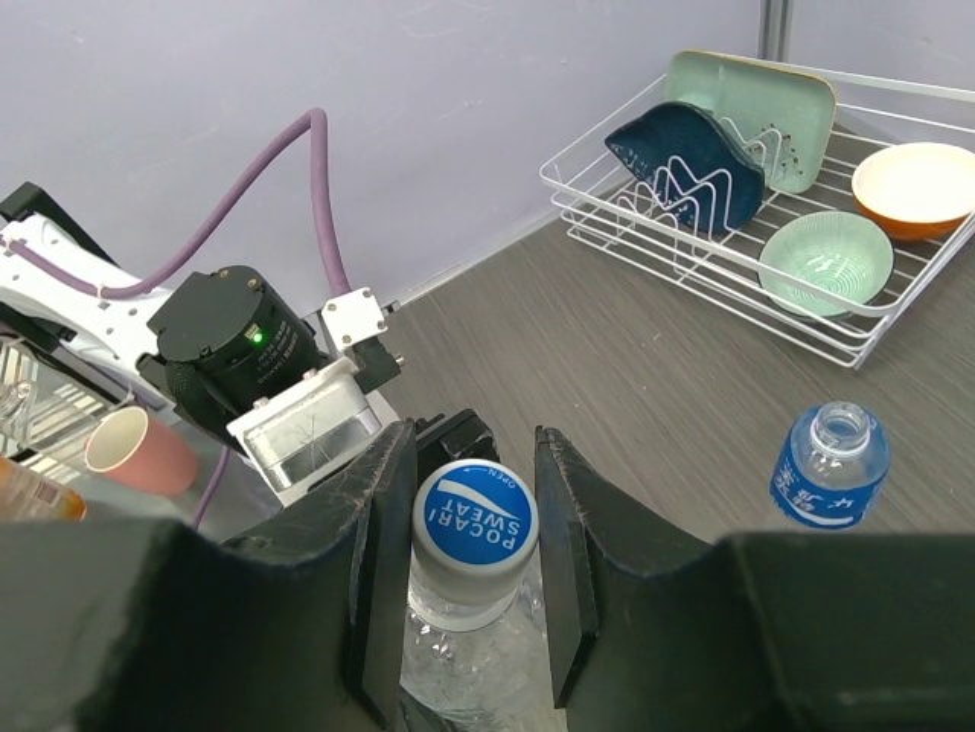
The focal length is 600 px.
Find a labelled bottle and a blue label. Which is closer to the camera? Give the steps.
Labelled bottle: pixel (834, 461), depth ≈ 35.3 cm
Blue label: pixel (476, 510), depth ≈ 12.7 cm
Comparison: 12.7 < 35.3
Closer: blue label
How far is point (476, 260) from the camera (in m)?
0.837
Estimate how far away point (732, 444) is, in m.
0.566
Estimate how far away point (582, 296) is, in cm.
72.3
